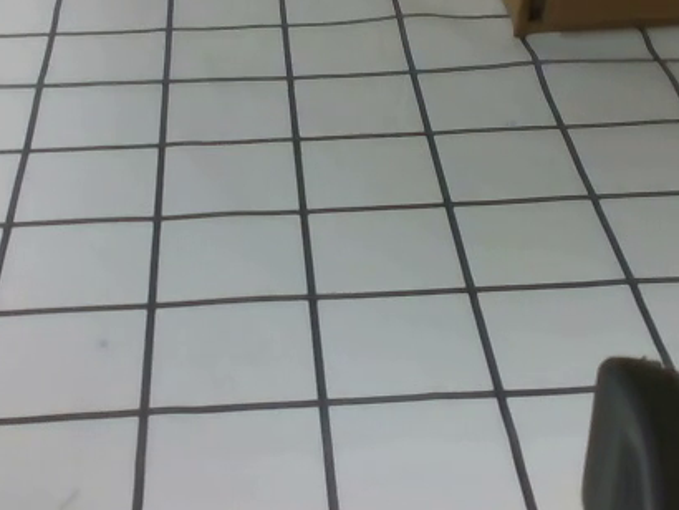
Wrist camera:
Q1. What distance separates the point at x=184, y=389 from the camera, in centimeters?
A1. Approximately 27 centimeters

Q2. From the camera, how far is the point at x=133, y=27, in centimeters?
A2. Approximately 41 centimeters

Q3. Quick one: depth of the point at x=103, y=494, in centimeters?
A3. Approximately 25 centimeters

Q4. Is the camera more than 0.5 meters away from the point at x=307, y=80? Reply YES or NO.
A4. NO

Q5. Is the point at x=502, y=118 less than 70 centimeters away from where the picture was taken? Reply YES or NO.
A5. YES

